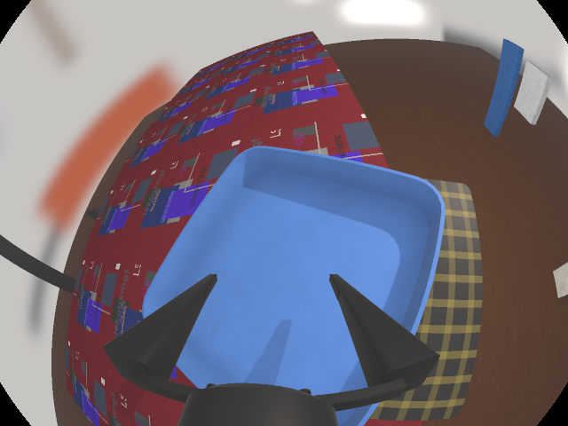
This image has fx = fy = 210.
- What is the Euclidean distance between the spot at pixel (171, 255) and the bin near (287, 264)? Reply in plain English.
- The direct distance between the spot at pixel (171, 255) and the bin near (287, 264) works out to 162 millimetres.
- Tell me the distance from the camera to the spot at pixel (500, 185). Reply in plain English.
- The distance from the camera to the spot at pixel (500, 185) is 851 millimetres.
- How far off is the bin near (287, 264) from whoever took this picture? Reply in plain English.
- The bin near (287, 264) is at a depth of 248 millimetres.
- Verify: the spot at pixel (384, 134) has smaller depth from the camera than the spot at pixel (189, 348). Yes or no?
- No.
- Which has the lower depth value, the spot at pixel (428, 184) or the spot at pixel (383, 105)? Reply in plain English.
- When the spot at pixel (428, 184) and the spot at pixel (383, 105) are compared by distance to the camera, the closer is the spot at pixel (428, 184).
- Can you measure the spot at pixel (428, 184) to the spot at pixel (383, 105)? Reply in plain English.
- The spot at pixel (428, 184) and the spot at pixel (383, 105) sit about 1856 millimetres from each other.
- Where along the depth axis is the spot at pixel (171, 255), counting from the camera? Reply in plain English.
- The range from the camera to the spot at pixel (171, 255) is 255 millimetres.
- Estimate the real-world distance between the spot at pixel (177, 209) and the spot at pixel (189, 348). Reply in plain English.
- The spot at pixel (177, 209) and the spot at pixel (189, 348) sit about 265 millimetres from each other.
